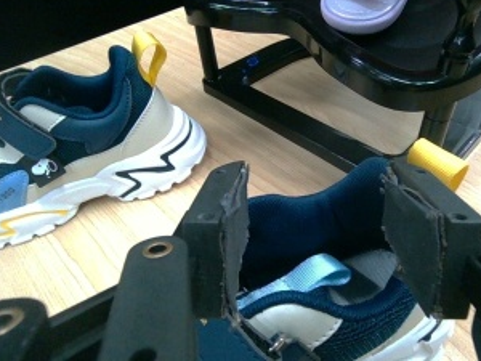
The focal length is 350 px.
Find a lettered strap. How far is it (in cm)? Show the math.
Location: (146, 40)
Opposite edges: (138, 65), (160, 44)
Apparent size = √((160 − 138)² + (65 − 44)²) = 30 px
True size ≈ 2.1 cm
Depth = focal length × true size / apparent size = 350 × 2.1 / 30 = 24.5 cm
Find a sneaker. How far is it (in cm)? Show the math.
Location: (82, 138)
Opposite edges: (33, 71), (80, 202)
Apparent size = √((80 − 33)² + (202 − 71)²) = 139 px
True size ≈ 9.9 cm
Depth = focal length × true size / apparent size = 350 × 9.9 / 139 = 24.9 cm
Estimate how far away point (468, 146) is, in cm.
28.7
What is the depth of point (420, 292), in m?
0.08
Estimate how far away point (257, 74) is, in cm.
39.5
